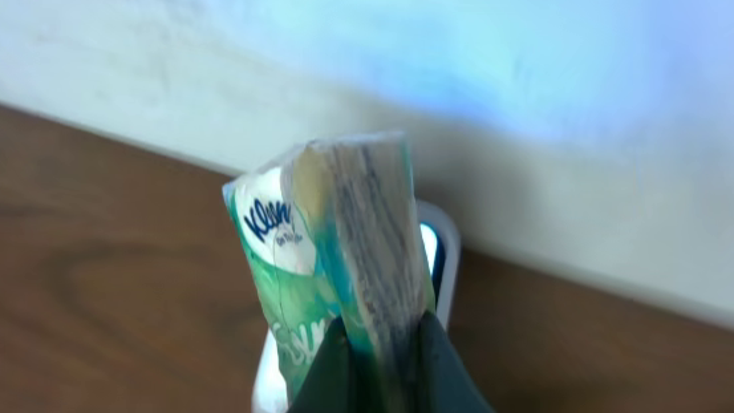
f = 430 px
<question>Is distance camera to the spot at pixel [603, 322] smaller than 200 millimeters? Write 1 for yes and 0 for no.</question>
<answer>0</answer>
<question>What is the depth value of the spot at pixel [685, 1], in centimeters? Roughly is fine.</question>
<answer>15 centimeters.</answer>
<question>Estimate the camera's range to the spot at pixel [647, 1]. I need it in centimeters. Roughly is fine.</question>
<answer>Its depth is about 15 centimeters.</answer>
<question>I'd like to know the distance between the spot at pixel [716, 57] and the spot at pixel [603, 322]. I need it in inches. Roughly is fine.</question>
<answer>Looks like 8 inches.</answer>
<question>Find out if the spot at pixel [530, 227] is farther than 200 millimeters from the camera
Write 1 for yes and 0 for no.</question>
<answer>1</answer>
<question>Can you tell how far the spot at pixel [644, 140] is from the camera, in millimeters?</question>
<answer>Estimated at 198 millimeters.</answer>
